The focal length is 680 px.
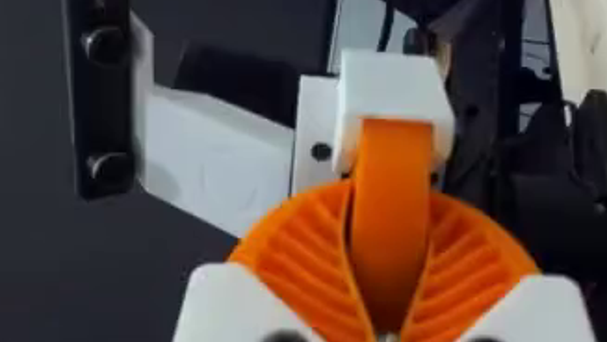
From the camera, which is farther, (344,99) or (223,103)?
(223,103)

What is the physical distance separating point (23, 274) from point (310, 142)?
8.246ft

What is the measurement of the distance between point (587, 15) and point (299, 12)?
9.722 feet

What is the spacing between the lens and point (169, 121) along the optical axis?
12.65 inches

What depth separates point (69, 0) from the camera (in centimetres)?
30.0

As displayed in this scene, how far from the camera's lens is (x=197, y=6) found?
11.086 ft

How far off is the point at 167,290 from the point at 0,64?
1340 millimetres

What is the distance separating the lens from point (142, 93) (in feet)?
1.061

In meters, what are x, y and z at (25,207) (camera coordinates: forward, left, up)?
(2.698, 1.053, -0.137)

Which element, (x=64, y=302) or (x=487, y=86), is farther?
(x=64, y=302)

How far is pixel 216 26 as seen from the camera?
10.868 ft

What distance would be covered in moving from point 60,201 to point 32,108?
48.9 cm

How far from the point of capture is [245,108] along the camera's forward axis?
0.342 metres

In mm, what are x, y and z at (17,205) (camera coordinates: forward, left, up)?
(2700, 1082, -130)

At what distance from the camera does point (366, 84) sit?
235mm

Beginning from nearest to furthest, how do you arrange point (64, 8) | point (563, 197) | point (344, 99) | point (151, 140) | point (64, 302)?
point (344, 99) → point (64, 8) → point (151, 140) → point (563, 197) → point (64, 302)

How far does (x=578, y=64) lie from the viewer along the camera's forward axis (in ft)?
1.721

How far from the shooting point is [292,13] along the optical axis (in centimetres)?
338.5

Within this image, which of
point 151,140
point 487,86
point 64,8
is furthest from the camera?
point 487,86

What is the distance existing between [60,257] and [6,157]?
52.4 cm

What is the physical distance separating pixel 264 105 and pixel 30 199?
2.582 metres

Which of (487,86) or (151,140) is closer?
(151,140)

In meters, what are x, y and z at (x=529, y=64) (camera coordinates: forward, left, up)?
(0.759, -0.260, 0.123)
